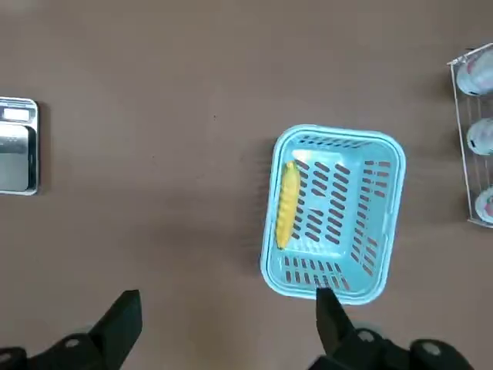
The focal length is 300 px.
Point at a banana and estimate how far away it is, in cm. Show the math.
Location: (288, 206)
Endpoints: (282, 249), (293, 160)
Size in pixels = sqrt((293 - 282)^2 + (249 - 160)^2) = 90 px
True size ≈ 18.0 cm
Depth = focal length * true size / size in pixels = 300 * 18.0 / 90 = 60.0 cm
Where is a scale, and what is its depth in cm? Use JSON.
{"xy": [19, 146], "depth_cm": 62.7}
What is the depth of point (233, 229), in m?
0.64
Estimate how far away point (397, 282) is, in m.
0.62
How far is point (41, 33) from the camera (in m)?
0.62
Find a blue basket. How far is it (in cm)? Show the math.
Location: (390, 209)
Endpoints: (266, 205), (396, 223)
Size in pixels = sqrt((396 - 266)^2 + (223 - 205)^2) = 131 px
True size ≈ 20.2 cm
Depth = focal length * true size / size in pixels = 300 * 20.2 / 131 = 46.3 cm
